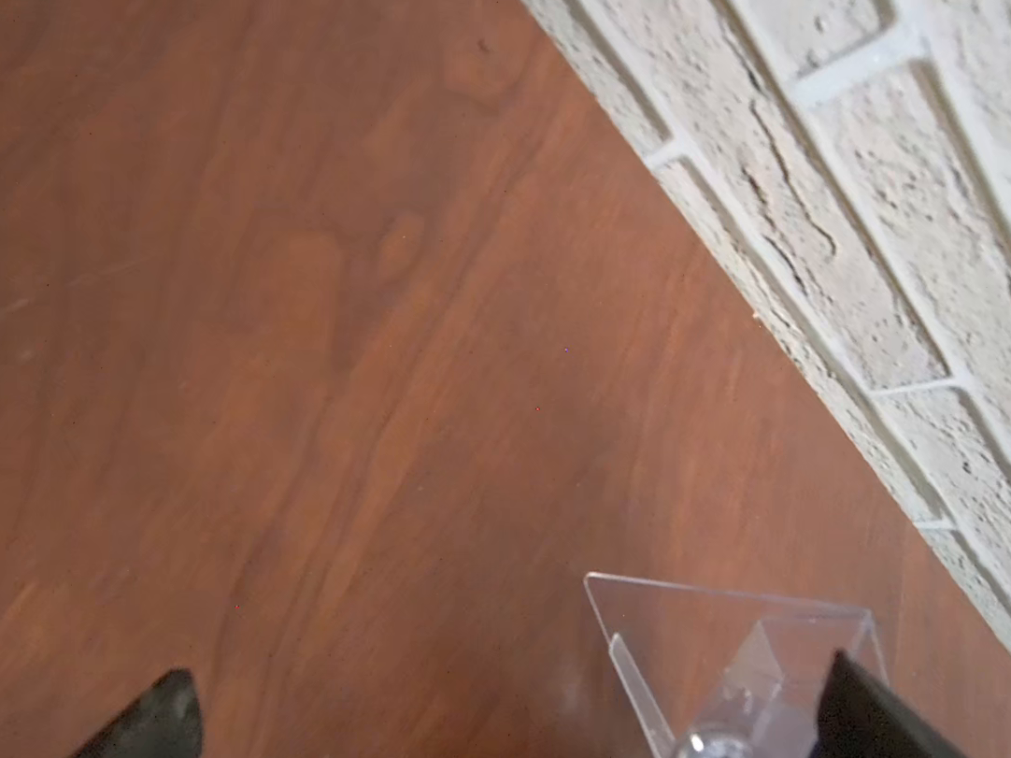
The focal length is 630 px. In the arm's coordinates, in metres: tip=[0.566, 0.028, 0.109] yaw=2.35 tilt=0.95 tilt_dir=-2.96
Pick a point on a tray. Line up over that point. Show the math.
Tray: pixel (700, 627)
Where the gripper would land: (287, 631)
Error right in the image ≈ 0.175 m
Error up in the image ≈ -0.014 m
Image right, in the arm's axes = (cos(yaw), sin(yaw)) = (cos(2.35), sin(2.35)) = (-0.703, 0.711)
Image up, in the arm's axes = (-sin(yaw), cos(yaw)) = (-0.711, -0.703)
Move = error right * image right + error up * image up = 0.175 * (-0.703, 0.711) + (-0.014) * (-0.711, -0.703) = (-0.113, 0.134) m
Target = tip + move = (0.566, 0.028) + (-0.113, 0.134) = (0.453, 0.162) m
Distance to move = sqrt((-0.113)^2 + 0.134^2) = 0.175 m
Already lined up (within 0.02 m)? 0.175 >= 0.02, so no
